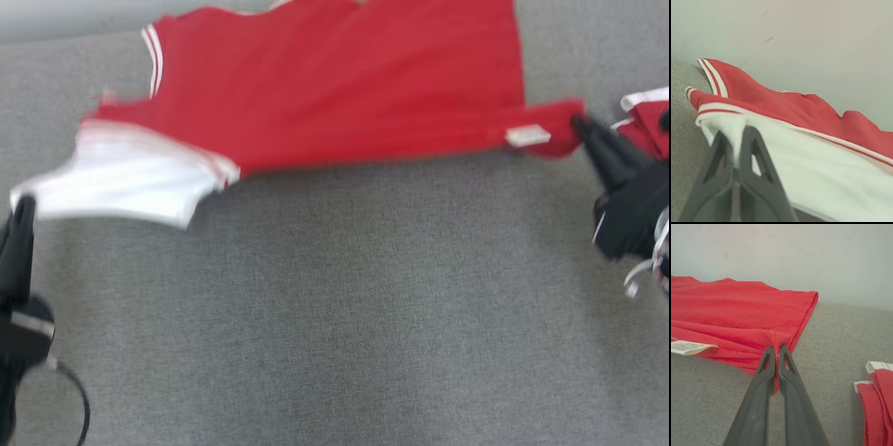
Query: Farther one, pixel (762,47) or pixel (881,90)?
Result: Pixel (881,90).
Query: What depth would a depth sensor at the camera report for pixel (720,53) (m)? No need to be exact.
Result: 0.50 m.
Query: How far does pixel (676,149) lie from the point of view of this shot (m)? No need to be exact.
Result: 0.22 m.
